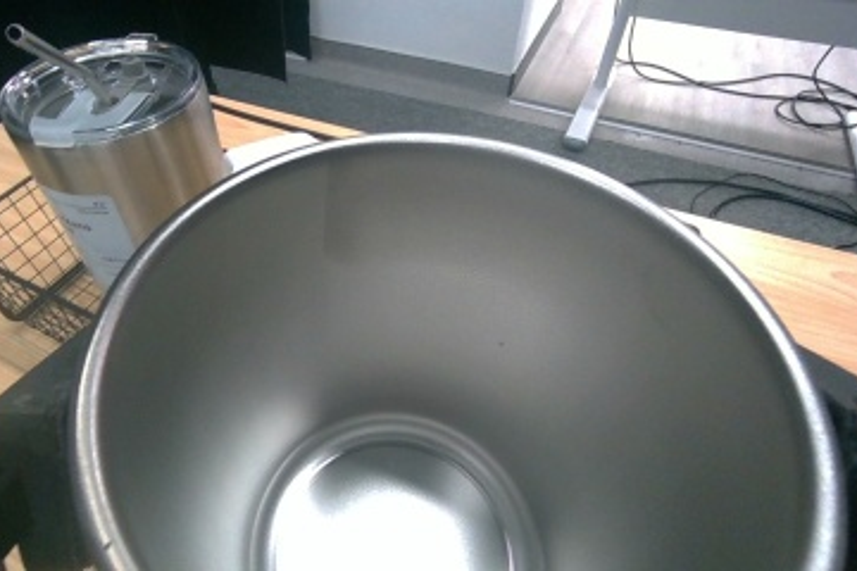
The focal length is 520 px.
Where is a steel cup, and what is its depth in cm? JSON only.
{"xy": [460, 358], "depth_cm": 11.1}
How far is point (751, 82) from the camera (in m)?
1.834
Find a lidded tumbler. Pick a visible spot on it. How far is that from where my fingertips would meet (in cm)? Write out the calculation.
Where the fingertips would meet: pixel (409, 315), depth: about 11.2 cm
Lidded tumbler: pixel (120, 143), depth: about 21.1 cm
Ahead = object depth - fingertip depth = 21.1 - 11.2 = 9.9 cm
Right of the fingertips: about -11.0 cm
Down from the fingertips: about -6.4 cm
Distance = sqrt(ahead^2 + right^2 + down^2) = sqrt(9.9^2 + (-11.0)^2 + (-6.4)^2) = 16.1 cm
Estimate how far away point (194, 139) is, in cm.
23.4
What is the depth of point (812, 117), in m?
1.682
